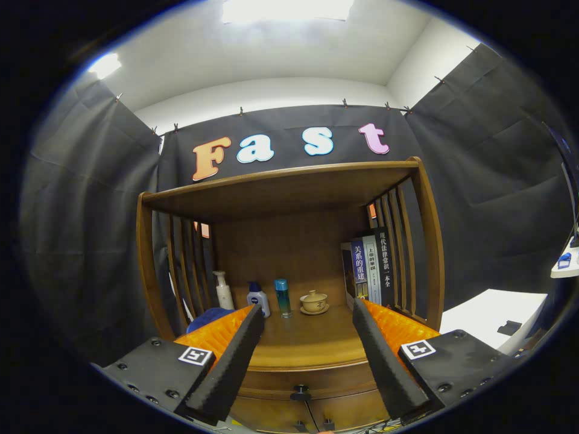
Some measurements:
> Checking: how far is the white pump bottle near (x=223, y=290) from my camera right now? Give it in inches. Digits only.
21.6
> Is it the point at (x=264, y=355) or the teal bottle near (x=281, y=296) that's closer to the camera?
point at (x=264, y=355)
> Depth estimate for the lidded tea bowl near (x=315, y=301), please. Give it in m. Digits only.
0.516
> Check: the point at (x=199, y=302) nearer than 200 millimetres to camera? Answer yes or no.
No.
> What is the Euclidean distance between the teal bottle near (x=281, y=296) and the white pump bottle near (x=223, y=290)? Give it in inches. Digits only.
7.2
